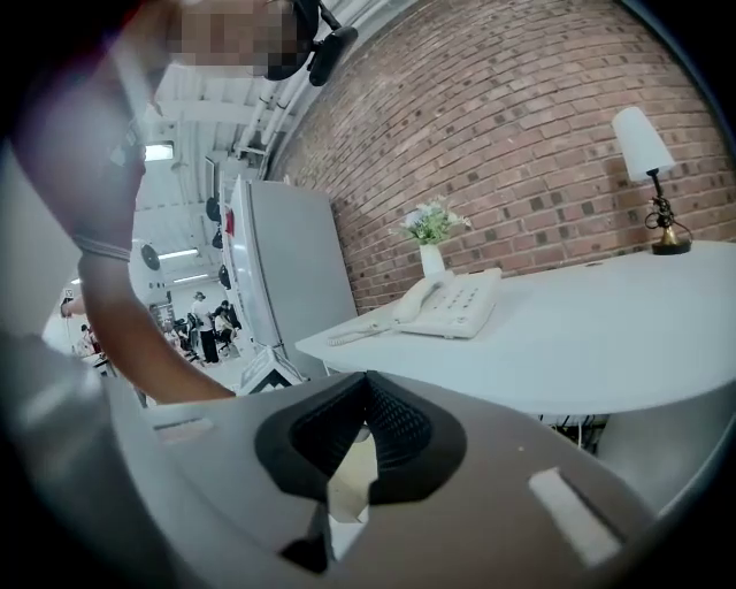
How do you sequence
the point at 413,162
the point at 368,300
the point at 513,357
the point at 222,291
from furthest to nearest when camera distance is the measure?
the point at 222,291
the point at 368,300
the point at 413,162
the point at 513,357

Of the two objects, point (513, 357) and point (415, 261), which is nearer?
point (513, 357)

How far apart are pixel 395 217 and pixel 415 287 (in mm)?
606

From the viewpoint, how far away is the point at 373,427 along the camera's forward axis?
0.091m

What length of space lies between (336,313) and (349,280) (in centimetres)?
29.5

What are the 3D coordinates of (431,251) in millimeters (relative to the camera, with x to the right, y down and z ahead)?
(214, -140, 563)

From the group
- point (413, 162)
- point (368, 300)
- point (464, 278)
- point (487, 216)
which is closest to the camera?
point (464, 278)

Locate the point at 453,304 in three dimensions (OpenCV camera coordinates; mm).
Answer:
(147, 20, 283)

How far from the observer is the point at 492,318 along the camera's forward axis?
0.263 meters

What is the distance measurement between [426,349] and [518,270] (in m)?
0.563

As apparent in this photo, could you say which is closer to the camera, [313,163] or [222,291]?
[313,163]

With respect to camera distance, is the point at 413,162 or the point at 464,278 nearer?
the point at 464,278

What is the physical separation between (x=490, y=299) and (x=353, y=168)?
1071mm

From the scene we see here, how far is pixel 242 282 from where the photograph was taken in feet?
2.898

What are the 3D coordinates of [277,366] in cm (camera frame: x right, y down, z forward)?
(-9.6, 7.8, 16.2)

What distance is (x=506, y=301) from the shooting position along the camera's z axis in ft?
1.017

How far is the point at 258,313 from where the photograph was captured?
74.6 cm

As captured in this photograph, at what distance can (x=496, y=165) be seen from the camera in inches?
18.50

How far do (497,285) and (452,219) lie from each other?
0.306 m

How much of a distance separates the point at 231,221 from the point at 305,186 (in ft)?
2.647

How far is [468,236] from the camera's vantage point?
2.042 feet

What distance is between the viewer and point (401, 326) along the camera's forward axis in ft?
1.031

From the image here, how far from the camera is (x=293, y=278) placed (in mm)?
828
